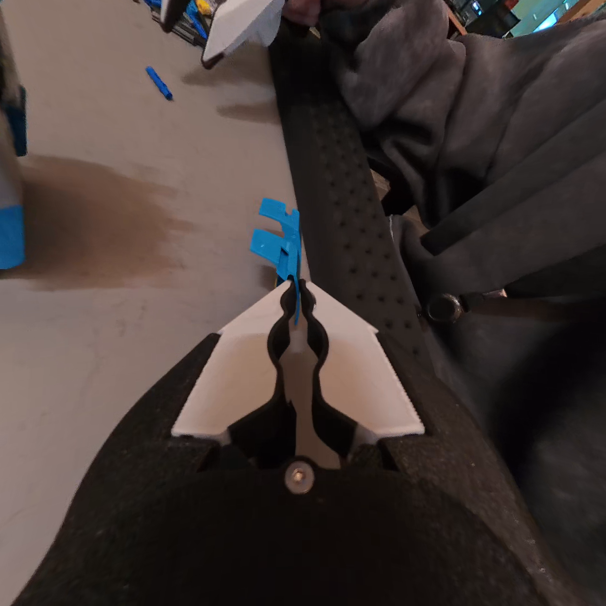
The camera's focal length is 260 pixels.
Q1. Tell me the distance from the camera to the black perforated mat at column 346, row 213.
A1. Roughly 22.7cm.

Q2. How much distance separates the camera from the bench at column 142, row 332?
A2. 12.8cm or so.

Q3. How far from the camera would you say point column 492, row 379 is?
A3. 25.9cm.

Q4. Estimate how far from the lens point column 383, row 73 is.
A4. It's about 27.6cm away.

Q5. Does point column 171, row 357 fall at a range of less than 27cm from the camera? Return a boolean.
A5. True

Q6. Tell me the depth offset from point column 348, row 407 to point column 364, row 17.
A6. Looks like 18.3cm.

Q7. Tell me if point column 408, row 21 is beyond 10cm from the camera. Return a boolean.
A7. True

